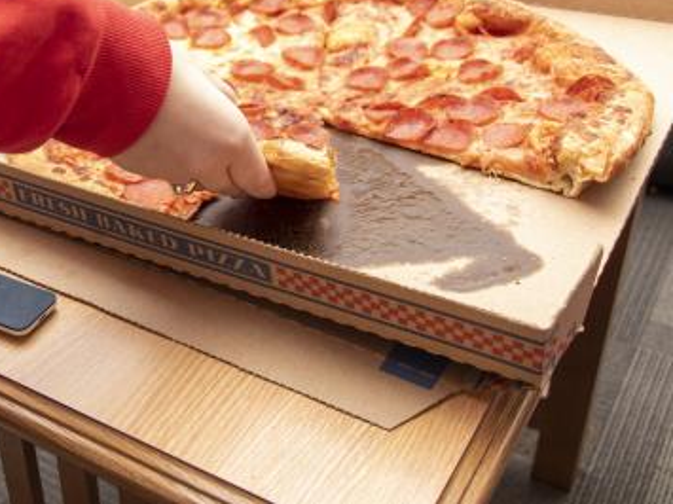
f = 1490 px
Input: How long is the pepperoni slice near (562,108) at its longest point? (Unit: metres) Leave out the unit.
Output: 0.036
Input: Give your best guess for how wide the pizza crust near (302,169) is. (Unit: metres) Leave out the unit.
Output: 0.034
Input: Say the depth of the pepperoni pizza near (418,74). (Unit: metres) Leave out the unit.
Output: 1.159
